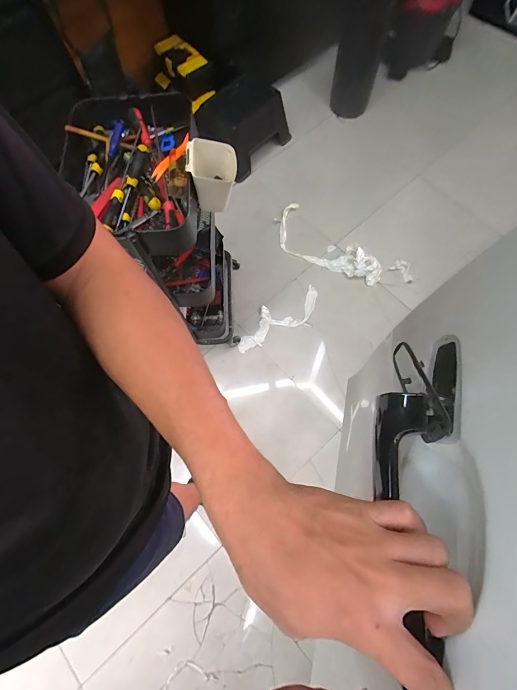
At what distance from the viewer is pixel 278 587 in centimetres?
19.9

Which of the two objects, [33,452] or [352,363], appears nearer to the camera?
[33,452]

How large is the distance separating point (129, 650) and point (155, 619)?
106mm

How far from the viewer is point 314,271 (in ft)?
5.17

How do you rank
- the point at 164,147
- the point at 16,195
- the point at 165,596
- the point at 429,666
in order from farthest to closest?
the point at 165,596 → the point at 164,147 → the point at 16,195 → the point at 429,666

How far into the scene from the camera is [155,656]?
1.09 metres

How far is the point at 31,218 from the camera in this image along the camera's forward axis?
0.22m

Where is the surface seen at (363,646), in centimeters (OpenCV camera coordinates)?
(5.8, 16.7, 18.5)

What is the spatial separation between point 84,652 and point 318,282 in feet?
5.28

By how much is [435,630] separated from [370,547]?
0.06 metres

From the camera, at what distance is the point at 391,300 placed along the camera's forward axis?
148.2 centimetres

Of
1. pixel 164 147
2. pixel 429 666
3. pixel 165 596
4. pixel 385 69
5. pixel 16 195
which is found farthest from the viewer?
pixel 385 69

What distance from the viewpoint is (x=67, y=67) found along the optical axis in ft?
4.02

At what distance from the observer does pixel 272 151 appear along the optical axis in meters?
1.84

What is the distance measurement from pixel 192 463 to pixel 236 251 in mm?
1494

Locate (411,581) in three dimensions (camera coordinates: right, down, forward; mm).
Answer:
(87, 134, 189)

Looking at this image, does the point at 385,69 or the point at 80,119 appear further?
the point at 385,69

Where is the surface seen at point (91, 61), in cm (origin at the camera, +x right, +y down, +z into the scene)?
(-65.4, -110.8, 130.3)

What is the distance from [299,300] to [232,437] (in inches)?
52.14

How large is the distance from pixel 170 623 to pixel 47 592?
1.17 metres

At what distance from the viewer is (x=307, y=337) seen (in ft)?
4.81

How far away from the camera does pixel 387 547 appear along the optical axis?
0.20m

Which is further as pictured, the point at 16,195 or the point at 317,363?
the point at 317,363
